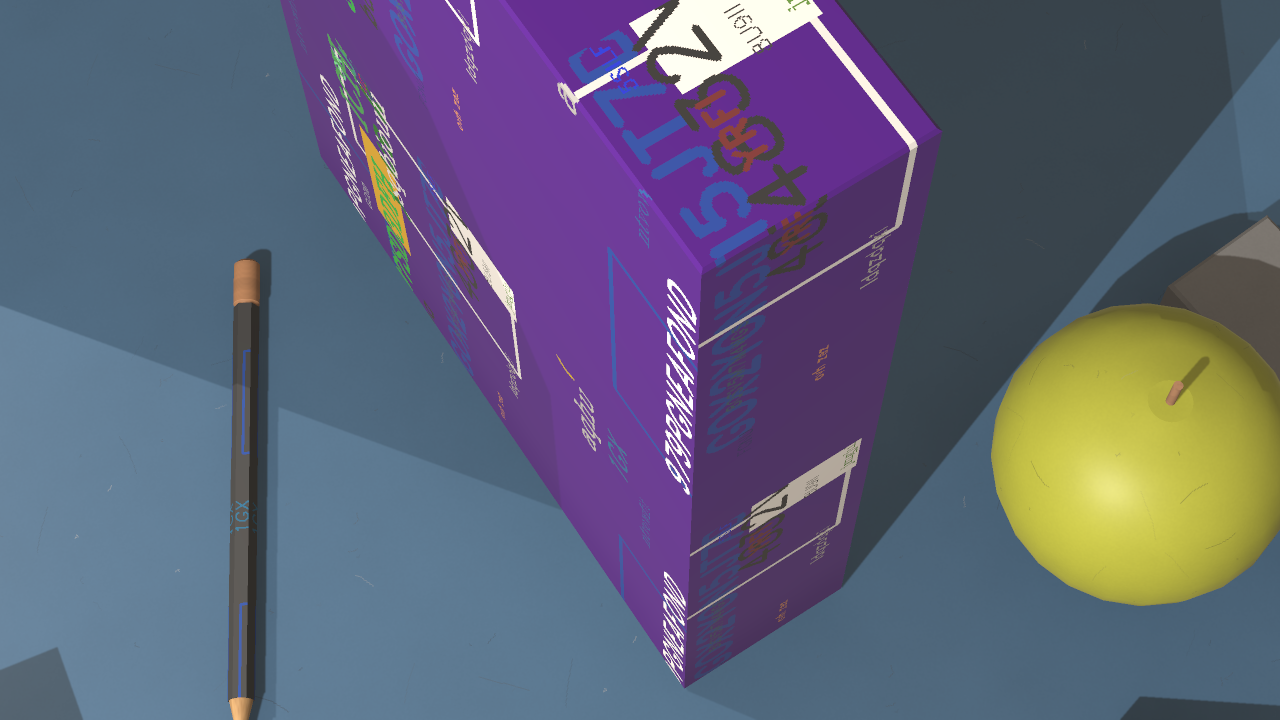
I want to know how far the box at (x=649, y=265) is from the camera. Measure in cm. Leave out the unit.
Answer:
46.0
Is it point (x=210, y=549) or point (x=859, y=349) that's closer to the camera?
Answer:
point (x=859, y=349)
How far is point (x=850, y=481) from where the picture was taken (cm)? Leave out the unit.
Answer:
59.9
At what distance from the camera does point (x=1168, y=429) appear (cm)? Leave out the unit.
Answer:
62.3
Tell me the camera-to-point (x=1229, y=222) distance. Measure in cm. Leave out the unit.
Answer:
72.8
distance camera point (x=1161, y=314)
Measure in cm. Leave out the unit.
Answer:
64.6
